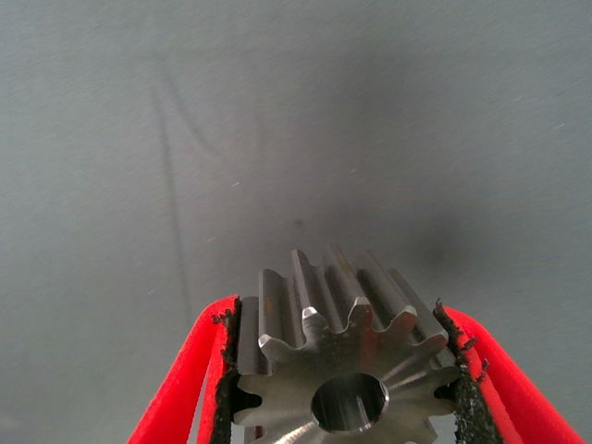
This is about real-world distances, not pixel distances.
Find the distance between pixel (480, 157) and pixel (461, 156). 8 mm
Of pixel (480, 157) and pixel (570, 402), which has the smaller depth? pixel (480, 157)
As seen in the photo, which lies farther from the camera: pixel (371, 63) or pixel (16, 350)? pixel (16, 350)
